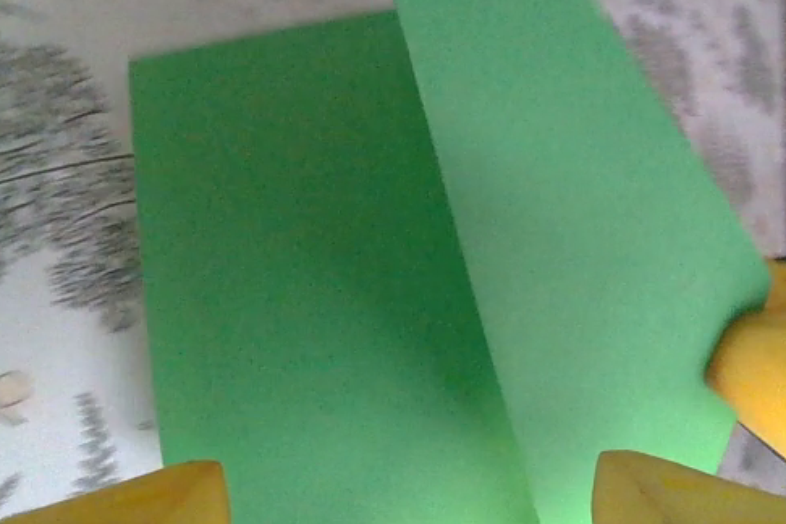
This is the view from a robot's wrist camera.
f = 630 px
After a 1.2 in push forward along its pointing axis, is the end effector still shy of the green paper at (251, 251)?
yes
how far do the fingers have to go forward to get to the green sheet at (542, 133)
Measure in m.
Around 0.021 m to go.
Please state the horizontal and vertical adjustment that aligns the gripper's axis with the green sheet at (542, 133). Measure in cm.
Move 1.9 cm right and 4.8 cm up.
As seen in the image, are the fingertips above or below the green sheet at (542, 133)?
The fingertips appear below the green sheet at (542, 133) in the image.
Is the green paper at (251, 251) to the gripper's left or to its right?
left
